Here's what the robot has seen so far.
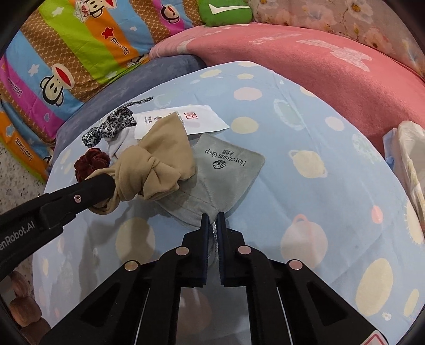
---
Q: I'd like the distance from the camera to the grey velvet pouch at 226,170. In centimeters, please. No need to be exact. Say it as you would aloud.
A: fifteen centimetres
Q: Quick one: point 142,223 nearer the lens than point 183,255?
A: nope
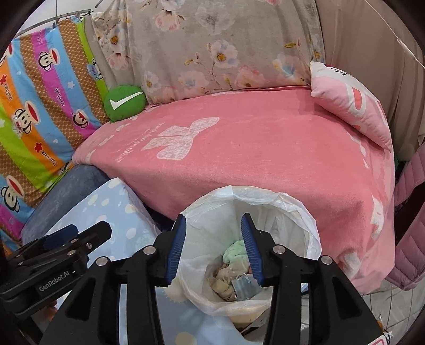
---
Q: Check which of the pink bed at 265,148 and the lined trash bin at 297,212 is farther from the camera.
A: the pink bed
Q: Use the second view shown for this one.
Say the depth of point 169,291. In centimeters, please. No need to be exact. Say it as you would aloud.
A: twenty-two centimetres
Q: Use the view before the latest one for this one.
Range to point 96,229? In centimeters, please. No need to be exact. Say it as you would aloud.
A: sixteen centimetres
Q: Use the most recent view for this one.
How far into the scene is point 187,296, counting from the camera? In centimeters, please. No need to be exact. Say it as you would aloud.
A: twenty centimetres
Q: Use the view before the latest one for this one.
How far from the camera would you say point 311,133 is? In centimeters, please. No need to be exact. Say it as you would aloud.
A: sixteen centimetres
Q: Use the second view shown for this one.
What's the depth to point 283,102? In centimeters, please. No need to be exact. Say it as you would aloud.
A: fifty-eight centimetres
